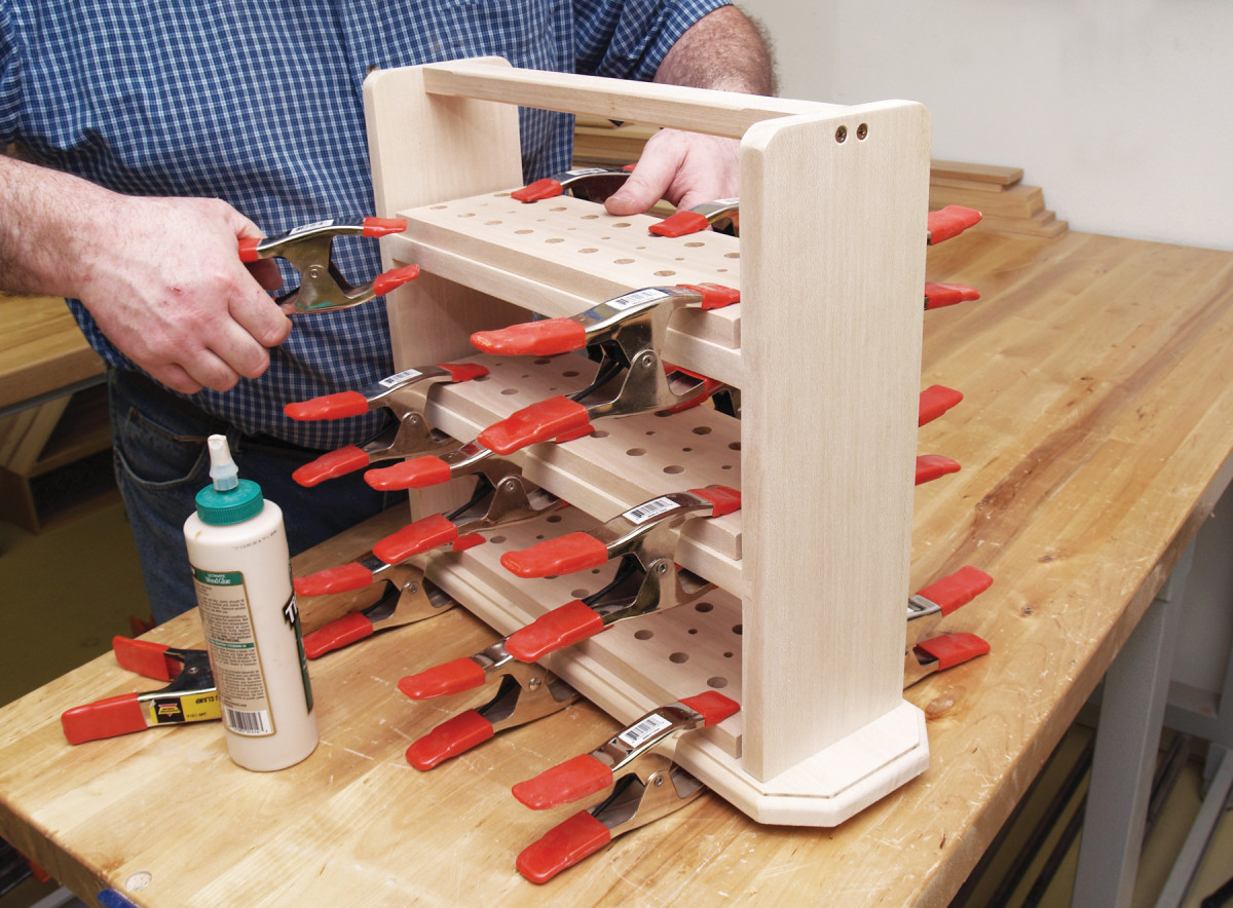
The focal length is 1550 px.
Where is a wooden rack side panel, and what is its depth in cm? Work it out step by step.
Location: (830, 418)
Endpoints: (806, 758), (845, 112)
Size in the image = √((845 - 806)² + (758 - 112)²) = 647 px
Actual size ≈ 37.0 cm
Depth = focal length · actual size / size in the image = 1550 · 37.0 / 647 = 88.6 cm
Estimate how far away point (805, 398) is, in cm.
87.1
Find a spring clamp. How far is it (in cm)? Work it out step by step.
Location: (617, 370)
Endpoints: (479, 437), (740, 296)
Size in the image = √((740 - 479)² + (437 - 296)²) = 297 px
Actual size ≈ 17.0 cm
Depth = focal length · actual size / size in the image = 1550 · 17.0 / 297 = 88.7 cm
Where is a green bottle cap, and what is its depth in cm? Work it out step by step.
Location: (227, 489)
Endpoints: (216, 436), (233, 523)
Size in the image = √((233 - 216)² + (523 - 436)²) = 89 px
Actual size ≈ 5.4 cm
Depth = focal length · actual size / size in the image = 1550 · 5.4 / 89 = 94.0 cm
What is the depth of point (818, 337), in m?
0.86
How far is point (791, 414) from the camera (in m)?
0.87
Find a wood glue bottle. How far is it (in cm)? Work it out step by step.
Location: (251, 617)
Endpoints: (216, 436), (277, 767)
Size in the image = √((277 - 216)² + (767 - 436)²) = 337 px
Actual size ≈ 20.9 cm
Depth = focal length · actual size / size in the image = 1550 · 20.9 / 337 = 96.1 cm
